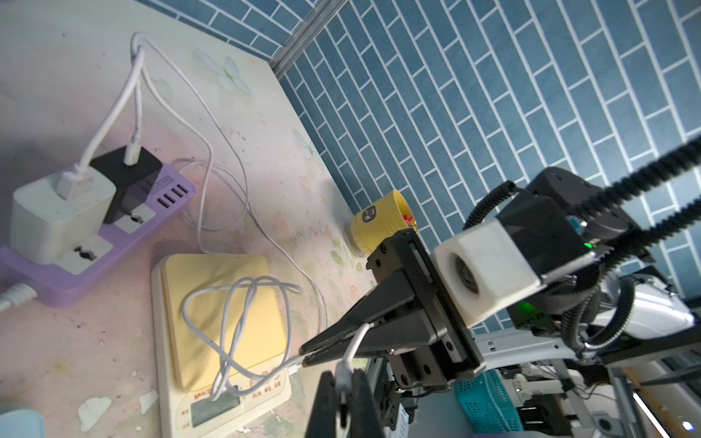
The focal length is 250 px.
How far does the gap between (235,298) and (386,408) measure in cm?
35.0

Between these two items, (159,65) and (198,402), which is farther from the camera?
(159,65)

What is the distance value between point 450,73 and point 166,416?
75.2 centimetres

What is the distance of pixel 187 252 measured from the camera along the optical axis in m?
0.290

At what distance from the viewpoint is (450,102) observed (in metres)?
0.603

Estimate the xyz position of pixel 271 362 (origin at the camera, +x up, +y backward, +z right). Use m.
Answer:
(-0.140, -0.287, -0.083)

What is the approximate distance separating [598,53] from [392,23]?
1.403 feet

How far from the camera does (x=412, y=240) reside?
0.595ft

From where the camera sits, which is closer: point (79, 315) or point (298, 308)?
point (79, 315)

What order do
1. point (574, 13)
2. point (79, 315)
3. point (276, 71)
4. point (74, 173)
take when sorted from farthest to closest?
point (276, 71)
point (574, 13)
point (79, 315)
point (74, 173)

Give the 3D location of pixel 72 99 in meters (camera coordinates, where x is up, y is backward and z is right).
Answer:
(0.133, -0.256, -0.281)

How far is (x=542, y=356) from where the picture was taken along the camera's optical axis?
38.5 centimetres

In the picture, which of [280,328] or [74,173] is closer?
[74,173]

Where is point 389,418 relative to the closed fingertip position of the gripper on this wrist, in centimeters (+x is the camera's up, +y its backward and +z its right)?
(-26.4, -35.1, 8.6)

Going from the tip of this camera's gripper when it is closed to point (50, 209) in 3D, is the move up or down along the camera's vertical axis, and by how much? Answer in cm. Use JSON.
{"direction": "up", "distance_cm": 6.5}

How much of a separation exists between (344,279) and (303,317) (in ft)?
0.525

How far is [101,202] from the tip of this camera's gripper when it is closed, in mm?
200

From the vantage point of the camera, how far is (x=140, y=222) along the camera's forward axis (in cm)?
23.3

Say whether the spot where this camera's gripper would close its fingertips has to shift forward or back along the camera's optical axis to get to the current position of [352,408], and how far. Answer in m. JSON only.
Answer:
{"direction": "back", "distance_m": 0.022}

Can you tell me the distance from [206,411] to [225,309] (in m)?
0.086

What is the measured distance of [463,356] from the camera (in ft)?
0.508

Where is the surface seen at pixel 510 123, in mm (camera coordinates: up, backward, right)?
(241, -570, 391)

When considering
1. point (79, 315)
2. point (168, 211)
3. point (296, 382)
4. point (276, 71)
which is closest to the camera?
point (79, 315)

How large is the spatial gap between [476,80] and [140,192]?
67.6 centimetres

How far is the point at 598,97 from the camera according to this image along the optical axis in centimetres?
50.3

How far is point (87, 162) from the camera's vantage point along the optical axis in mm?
152

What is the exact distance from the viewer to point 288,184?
51.1 cm
